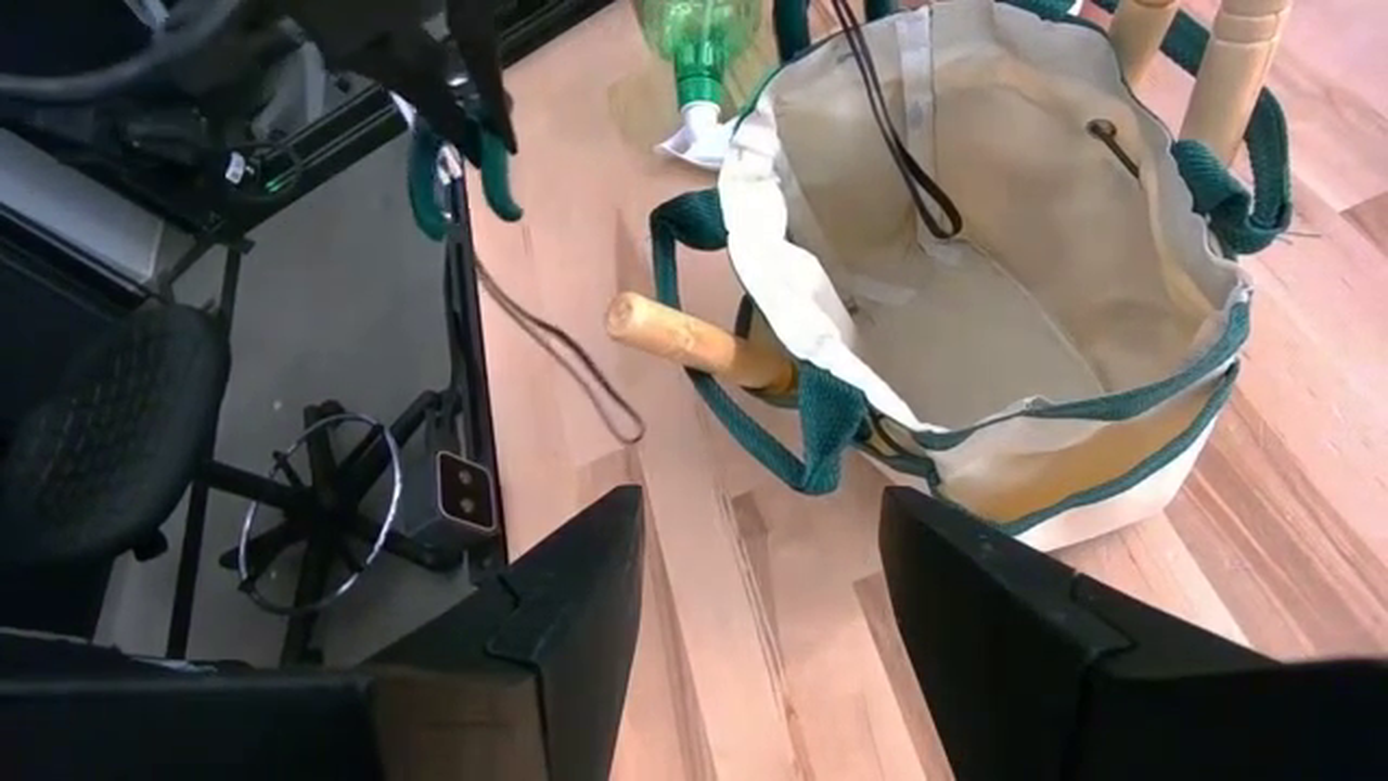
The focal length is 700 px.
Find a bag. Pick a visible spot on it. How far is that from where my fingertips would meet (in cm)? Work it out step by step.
Where the fingertips would meet: pixel (775, 510), depth ≈ 10.9 cm
Bag: pixel (1013, 348), depth ≈ 34.4 cm
Ahead = object depth − fingertip depth = 34.4 − 10.9 = 23.5 cm
Right of the fingertips ≈ 14.0 cm
Down from the fingertips ≈ -3.9 cm
Distance = √(ahead² + right² + down²) = √(23.5² + 14.0² + (-3.9)²) = 27.6 cm
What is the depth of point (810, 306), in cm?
25.3
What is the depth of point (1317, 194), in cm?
32.1
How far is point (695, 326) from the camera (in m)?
0.242
